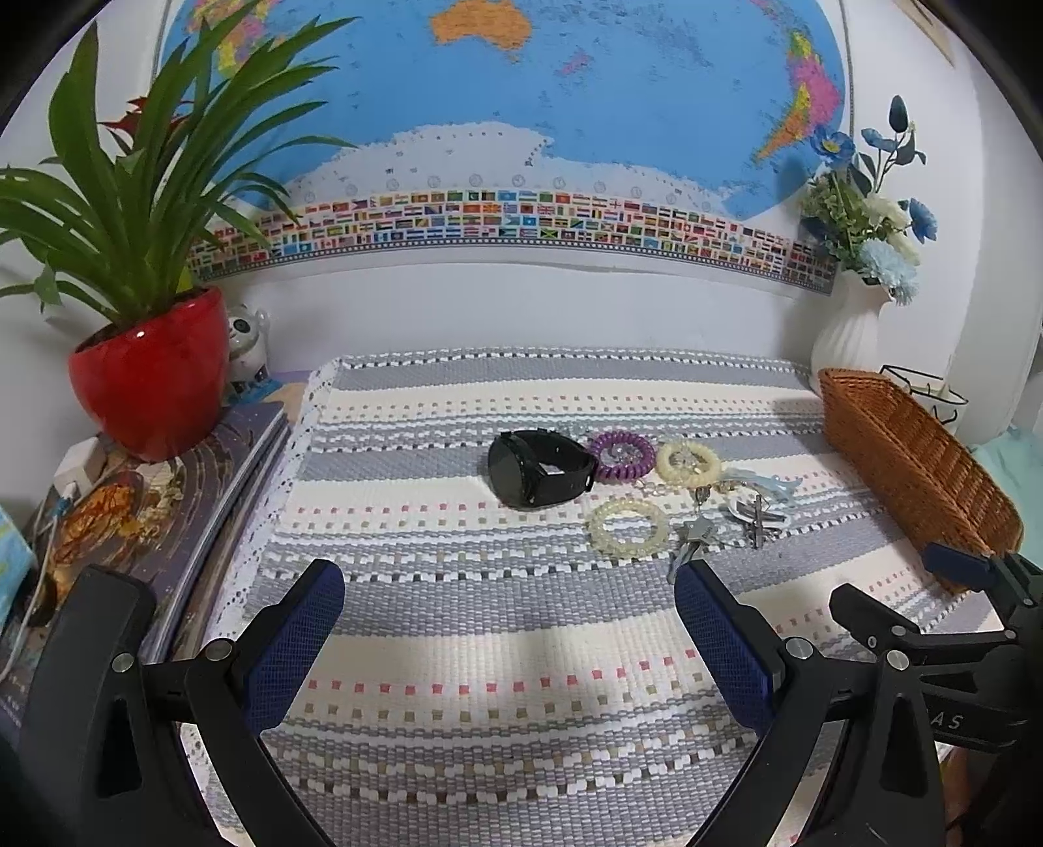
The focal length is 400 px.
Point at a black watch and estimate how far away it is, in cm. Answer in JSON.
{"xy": [540, 468], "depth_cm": 24.4}
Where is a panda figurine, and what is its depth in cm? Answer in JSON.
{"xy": [249, 339], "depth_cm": 35.6}
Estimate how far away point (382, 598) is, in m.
0.205
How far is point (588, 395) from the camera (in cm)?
37.2
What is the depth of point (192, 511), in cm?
19.9
